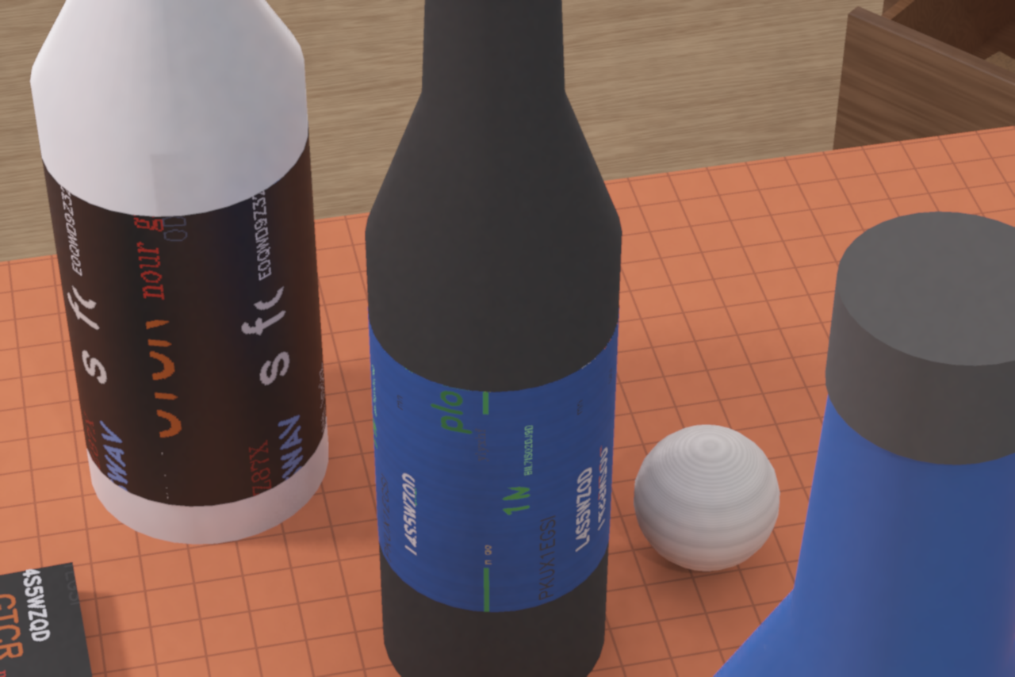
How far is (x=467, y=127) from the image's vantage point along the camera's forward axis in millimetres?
541

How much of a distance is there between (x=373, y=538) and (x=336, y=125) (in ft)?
4.67

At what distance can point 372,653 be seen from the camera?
665 millimetres

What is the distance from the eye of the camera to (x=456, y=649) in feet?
2.08

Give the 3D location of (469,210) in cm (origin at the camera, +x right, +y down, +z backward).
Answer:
(-0.8, -2.8, -54.9)

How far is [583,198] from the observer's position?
0.56m

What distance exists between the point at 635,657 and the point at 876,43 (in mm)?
1102

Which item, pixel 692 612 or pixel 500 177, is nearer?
pixel 500 177

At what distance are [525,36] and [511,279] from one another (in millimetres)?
58

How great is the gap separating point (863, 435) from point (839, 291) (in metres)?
0.02

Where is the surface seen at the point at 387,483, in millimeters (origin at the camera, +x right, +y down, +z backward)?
(-30, 36, -614)

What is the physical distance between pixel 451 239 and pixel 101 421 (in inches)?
6.47

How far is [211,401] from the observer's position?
2.163 feet

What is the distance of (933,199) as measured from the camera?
0.81m

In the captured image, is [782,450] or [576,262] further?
[782,450]

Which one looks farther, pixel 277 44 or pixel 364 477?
pixel 364 477

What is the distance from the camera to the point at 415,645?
0.64 m

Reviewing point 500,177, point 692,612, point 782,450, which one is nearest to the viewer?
point 500,177

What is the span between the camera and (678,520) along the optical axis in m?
0.66

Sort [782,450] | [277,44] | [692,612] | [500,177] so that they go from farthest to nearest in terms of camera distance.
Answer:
[782,450]
[692,612]
[277,44]
[500,177]

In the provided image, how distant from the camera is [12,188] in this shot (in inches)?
79.97

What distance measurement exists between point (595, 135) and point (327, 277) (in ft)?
4.33

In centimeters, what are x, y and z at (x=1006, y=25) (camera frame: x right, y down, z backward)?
(38.4, -24.1, -191.6)
